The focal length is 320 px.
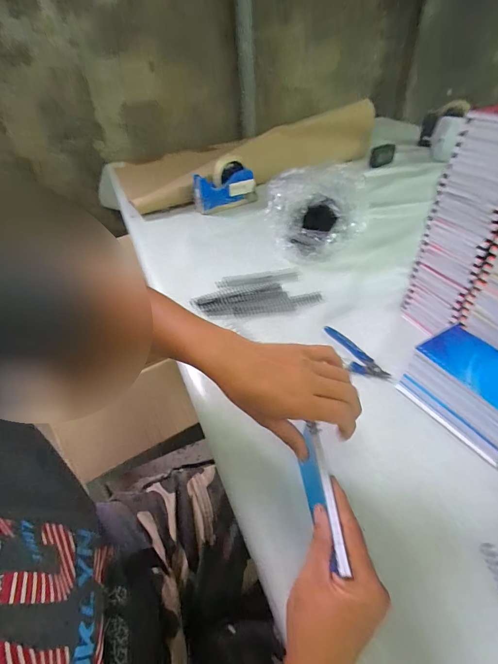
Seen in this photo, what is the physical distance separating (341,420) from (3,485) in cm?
25.5

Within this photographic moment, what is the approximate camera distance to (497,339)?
390 millimetres

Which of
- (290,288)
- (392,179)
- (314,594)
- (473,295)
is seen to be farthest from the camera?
(392,179)

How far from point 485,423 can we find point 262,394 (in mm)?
265

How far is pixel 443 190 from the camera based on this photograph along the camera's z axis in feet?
1.299

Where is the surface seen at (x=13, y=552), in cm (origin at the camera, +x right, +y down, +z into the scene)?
(-14.7, 13.7, 19.9)

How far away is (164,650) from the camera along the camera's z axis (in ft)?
1.054

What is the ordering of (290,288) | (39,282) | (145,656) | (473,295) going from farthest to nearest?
(39,282)
(290,288)
(473,295)
(145,656)

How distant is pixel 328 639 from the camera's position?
0.719ft

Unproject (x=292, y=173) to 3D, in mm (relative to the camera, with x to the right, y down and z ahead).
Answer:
(102, -370, 742)

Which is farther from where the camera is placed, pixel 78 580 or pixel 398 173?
pixel 398 173

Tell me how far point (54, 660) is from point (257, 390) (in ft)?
0.711

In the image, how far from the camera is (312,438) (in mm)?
302

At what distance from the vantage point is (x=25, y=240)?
130.4 cm

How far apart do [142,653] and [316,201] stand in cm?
78.5

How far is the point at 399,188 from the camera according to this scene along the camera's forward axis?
2.971 feet

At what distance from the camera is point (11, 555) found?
0.197m

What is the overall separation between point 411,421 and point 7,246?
156.3 cm

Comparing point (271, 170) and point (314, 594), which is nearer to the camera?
point (314, 594)

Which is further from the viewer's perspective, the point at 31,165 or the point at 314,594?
the point at 31,165

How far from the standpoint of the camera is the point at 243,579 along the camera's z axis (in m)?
0.425

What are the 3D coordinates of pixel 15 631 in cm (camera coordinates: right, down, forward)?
(-14.0, 18.0, 19.2)

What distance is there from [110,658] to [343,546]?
215mm
